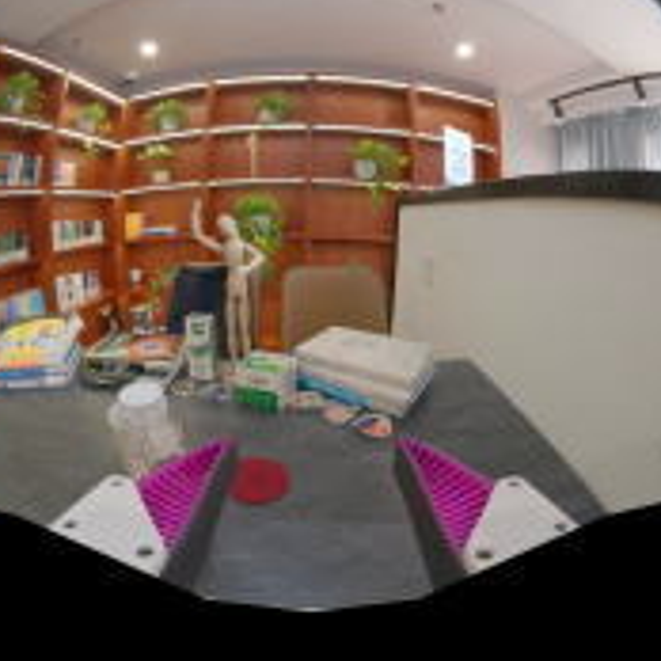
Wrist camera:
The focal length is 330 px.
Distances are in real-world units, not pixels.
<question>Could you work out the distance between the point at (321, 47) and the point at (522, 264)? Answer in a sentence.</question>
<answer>Measured point to point, the point at (321, 47) and the point at (522, 264) are 86.7 inches apart.</answer>
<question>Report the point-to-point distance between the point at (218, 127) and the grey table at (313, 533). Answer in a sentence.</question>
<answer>The distance separating the point at (218, 127) and the grey table at (313, 533) is roughly 100.3 inches.</answer>
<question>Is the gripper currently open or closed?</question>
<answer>The gripper is open, with its two fingers spread apart.</answer>
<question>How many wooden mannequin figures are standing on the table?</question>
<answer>There is one wooden mannequin figure standing on the table.</answer>
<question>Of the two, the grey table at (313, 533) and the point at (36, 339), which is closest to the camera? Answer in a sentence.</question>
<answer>Comparing how far the grey table at (313, 533) and the point at (36, 339) are from the camera, the nearer is the grey table at (313, 533).</answer>
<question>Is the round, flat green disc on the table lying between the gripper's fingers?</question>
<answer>The round, flat disc near the gripper's fingers is red rather than green.</answer>
